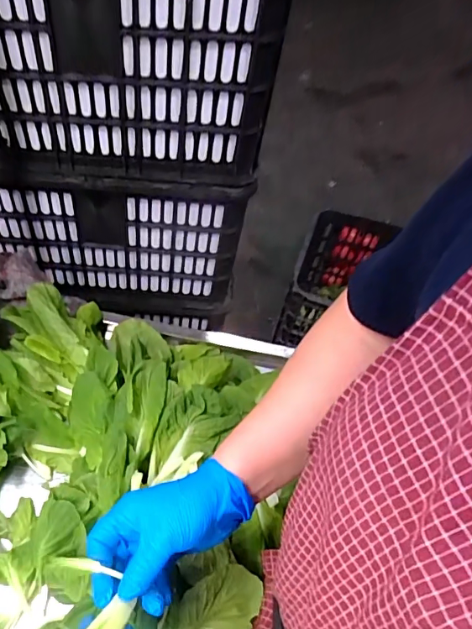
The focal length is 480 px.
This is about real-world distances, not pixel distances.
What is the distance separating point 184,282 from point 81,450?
0.444 meters

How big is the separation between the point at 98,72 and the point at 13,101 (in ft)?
0.410

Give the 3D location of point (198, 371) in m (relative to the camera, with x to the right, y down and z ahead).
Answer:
(-0.049, 0.075, 0.595)

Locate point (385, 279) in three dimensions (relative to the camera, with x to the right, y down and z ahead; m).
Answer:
(0.102, -0.018, 0.384)

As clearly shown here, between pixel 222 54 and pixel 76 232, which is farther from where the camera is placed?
pixel 76 232

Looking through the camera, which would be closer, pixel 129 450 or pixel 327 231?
pixel 129 450

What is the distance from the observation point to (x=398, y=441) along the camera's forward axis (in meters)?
0.234

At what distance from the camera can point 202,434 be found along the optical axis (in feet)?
1.750

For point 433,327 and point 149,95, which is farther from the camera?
point 149,95

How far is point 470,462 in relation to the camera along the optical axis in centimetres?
19.9

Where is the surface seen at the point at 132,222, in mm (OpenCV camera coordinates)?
(-179, -142, 835)

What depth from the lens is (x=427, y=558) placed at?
196mm

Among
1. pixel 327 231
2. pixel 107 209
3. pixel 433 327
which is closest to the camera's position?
pixel 433 327

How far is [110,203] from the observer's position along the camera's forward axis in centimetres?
79.7

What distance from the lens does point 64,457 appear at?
55.2 centimetres

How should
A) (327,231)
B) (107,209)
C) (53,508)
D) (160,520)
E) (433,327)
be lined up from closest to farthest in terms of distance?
(433,327) → (160,520) → (53,508) → (107,209) → (327,231)

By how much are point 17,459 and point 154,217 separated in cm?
45.2

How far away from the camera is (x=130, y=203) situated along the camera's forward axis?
80.2 cm

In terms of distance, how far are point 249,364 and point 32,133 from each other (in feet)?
1.471

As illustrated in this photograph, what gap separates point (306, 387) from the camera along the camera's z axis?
41.0 centimetres

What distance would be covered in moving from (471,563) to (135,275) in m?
0.797

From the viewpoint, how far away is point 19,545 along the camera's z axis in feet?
1.534

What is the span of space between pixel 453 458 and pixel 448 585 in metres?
0.051
